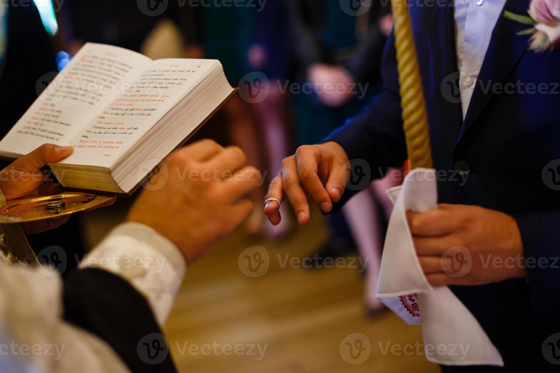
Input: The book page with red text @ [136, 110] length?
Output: Approximately 0.17 m
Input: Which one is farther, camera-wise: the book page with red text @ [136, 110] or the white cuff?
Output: The book page with red text
